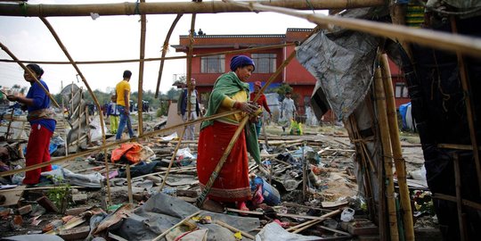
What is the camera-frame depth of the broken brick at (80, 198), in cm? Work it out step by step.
Edge pixels: (72, 198), (87, 197)
True size across the view ≈ 22.6 cm
Apparent size = sqrt((87 - 72)^2 + (198 - 197)^2) = 15 px
Focal length ≈ 320 px
Distance from the camera = focal length * true size / apparent size = 320 * 22.6 / 15 = 482.1 cm
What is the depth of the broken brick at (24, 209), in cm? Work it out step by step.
Edge pixels: (18, 212), (32, 207)
True size across the view ≈ 18.8 cm
Apparent size = sqrt((32 - 18)^2 + (212 - 207)^2) = 15 px
Distance from the camera = focal length * true size / apparent size = 320 * 18.8 / 15 = 401.1 cm
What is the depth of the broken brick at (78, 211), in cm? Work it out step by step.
Edge pixels: (65, 211), (88, 208)
True size across the view ≈ 29.1 cm
Apparent size = sqrt((88 - 65)^2 + (211 - 208)^2) = 23 px
Distance from the camera = focal length * true size / apparent size = 320 * 29.1 / 23 = 404.9 cm
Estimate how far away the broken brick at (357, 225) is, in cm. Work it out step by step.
Edge pixels: (340, 226), (377, 226)
True size across the view ≈ 38.1 cm
Apparent size = 377 - 340 = 37 px
Distance from the camera = focal length * true size / apparent size = 320 * 38.1 / 37 = 329.5 cm
